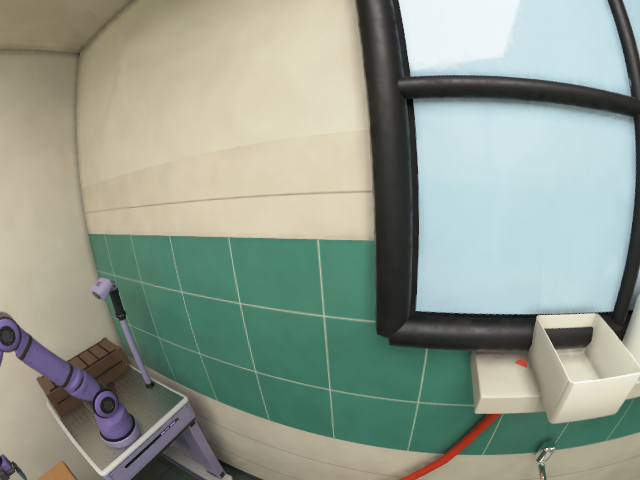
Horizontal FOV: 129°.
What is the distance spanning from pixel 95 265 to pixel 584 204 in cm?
214.4

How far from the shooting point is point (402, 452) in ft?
2.820

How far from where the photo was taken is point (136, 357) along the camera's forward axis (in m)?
1.052

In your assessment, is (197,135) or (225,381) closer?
(197,135)

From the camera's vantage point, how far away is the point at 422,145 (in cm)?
56.3

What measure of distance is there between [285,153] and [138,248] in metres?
0.832

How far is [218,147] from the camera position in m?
0.789

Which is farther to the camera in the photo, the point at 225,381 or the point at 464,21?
the point at 225,381

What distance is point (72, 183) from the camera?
3.783 feet

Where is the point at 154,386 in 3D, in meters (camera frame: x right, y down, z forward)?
(-0.816, 0.723, 1.108)

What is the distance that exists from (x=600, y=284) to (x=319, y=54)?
0.927m

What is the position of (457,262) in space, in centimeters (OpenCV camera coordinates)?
(31.6, 5.2, 60.0)

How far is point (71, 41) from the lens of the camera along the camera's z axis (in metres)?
0.844

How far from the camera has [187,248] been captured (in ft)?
3.086

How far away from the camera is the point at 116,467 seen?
24.85 inches

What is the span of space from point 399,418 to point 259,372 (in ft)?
1.764

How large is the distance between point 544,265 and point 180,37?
129.3 cm

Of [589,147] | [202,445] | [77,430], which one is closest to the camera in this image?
[589,147]

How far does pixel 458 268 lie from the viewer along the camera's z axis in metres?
0.602

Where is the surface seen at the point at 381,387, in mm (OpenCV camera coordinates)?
(194, 465, 799)

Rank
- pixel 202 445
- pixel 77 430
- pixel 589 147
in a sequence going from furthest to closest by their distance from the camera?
pixel 202 445 → pixel 77 430 → pixel 589 147

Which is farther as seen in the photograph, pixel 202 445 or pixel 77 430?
pixel 202 445

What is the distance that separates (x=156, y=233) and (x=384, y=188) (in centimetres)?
89.3
